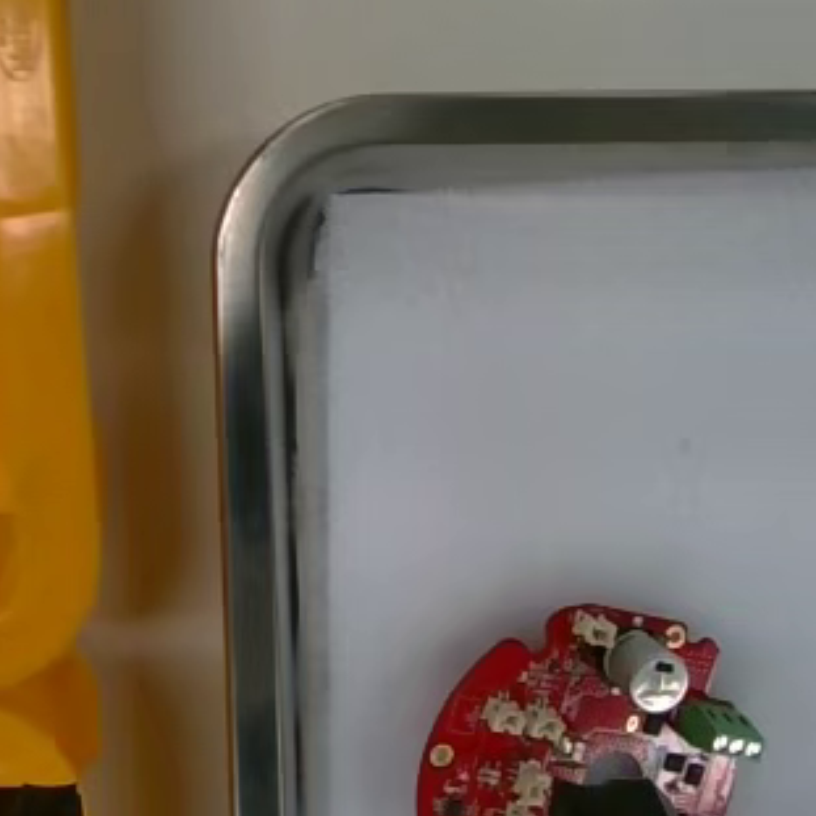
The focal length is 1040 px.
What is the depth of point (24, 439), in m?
0.197
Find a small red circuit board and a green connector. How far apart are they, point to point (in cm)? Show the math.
Small red circuit board: at (486, 783), depth ≈ 26.1 cm
Green connector: at (704, 725), depth ≈ 26.9 cm
Difference across the image ≈ 6.0 cm
Depth difference = 26.9 − 26.1 = 0.8 cm
Total distance = √(difference across the image² + depth difference²) = √(6.0² + 0.8²) = 6.1 cm
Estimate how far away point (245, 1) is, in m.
0.261
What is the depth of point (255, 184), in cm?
23.4
